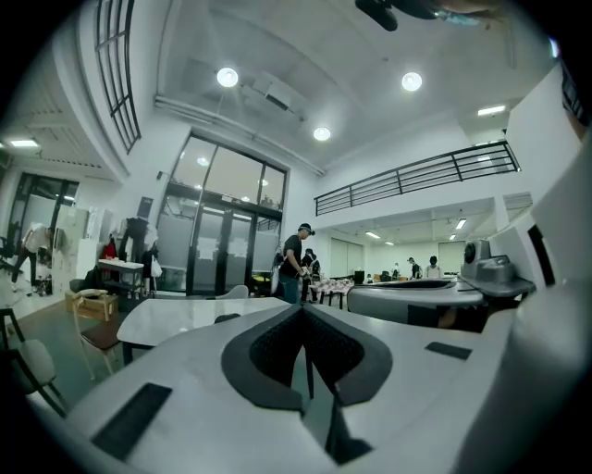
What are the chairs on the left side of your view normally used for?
Sitting on

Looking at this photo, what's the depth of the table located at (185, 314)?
0.64m from the camera.

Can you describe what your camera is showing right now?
A fisheye view of a bright, high-ceilinged room with white tables, chairs, tall glass doors, a railed upper level and a few people in the background.

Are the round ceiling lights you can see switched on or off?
The round ceiling lights are switched on.

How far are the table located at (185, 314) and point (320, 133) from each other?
Best guess: 4.64m.

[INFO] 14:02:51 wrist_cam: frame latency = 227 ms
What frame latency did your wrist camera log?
The logged frame latency was 227 ms.

